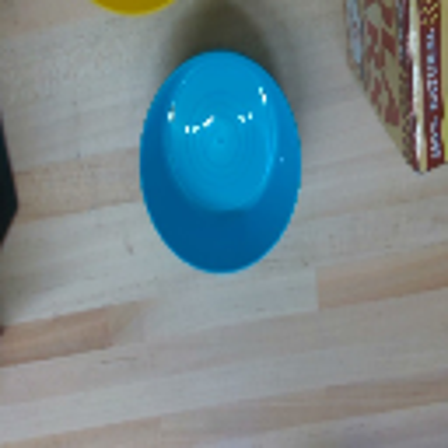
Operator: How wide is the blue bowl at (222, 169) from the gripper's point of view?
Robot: About 13.8cm across.
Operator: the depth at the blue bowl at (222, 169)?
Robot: Roughly 40.1cm.
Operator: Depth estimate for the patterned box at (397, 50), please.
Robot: 26.8cm from the camera.
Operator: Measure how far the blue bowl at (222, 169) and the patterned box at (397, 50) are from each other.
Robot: About 17.7cm, straight-line.
